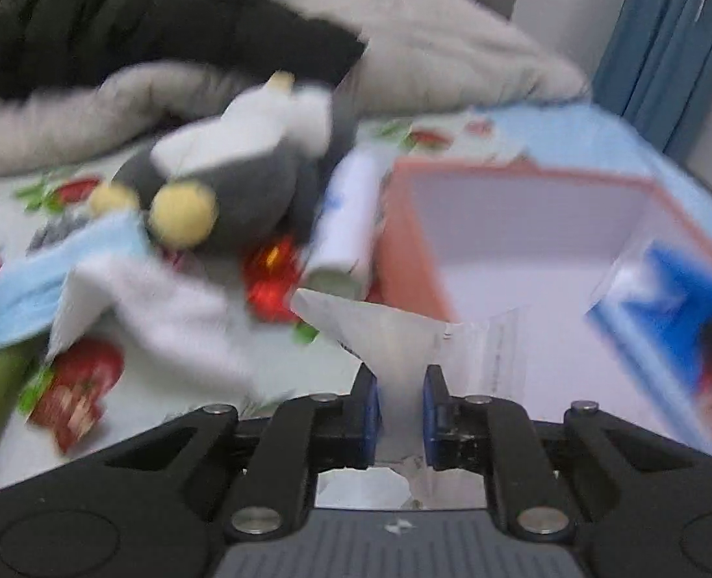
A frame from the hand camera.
The picture puts the orange box seen at (403, 239) at a depth of 38.6 centimetres.
The estimated depth of the blue face mask seen at (52, 278) from the camera is 35.7 centimetres.
Looking at the sponge puff seen at (396, 339) and the white can seen at (347, 226), what sits nearer the lens is the sponge puff.
The real-world distance between the spot at (58, 434) and the blue face mask seen at (52, 278) is approximately 13.4 centimetres.
Given the spot at (532, 501) and the spot at (75, 154), the farther one from the lens is the spot at (75, 154).
The white can seen at (347, 226) and the sponge puff seen at (396, 339) sit about 29.2 centimetres from each other.
The scene depth at the spot at (412, 188) is 43.0 centimetres.
Between the spot at (97, 54) and the spot at (194, 475), the one that comes first in depth is the spot at (194, 475).
